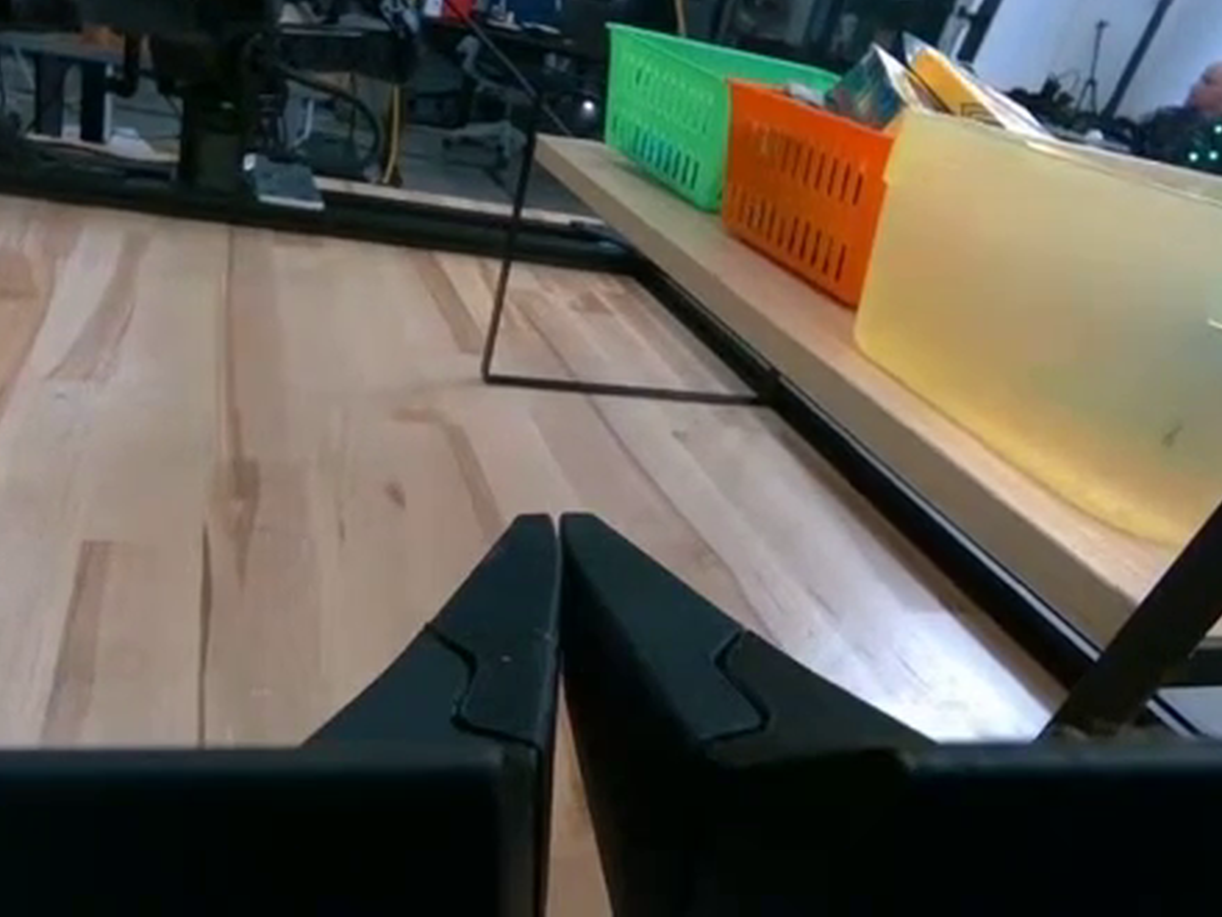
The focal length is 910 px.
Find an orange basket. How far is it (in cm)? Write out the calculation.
Pixel: (806, 157)
Opposite edges: (779, 262), (815, 108)
Span in the image = √((815 − 779)² + (262 − 108)²) = 158 px
Actual span ≈ 5.6 cm
Depth = focal length × actual span ÷ span in the image = 910 × 5.6 ÷ 158 = 32.3 cm
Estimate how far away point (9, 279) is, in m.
0.530
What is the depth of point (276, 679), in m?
0.301
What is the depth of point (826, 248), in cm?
31.2
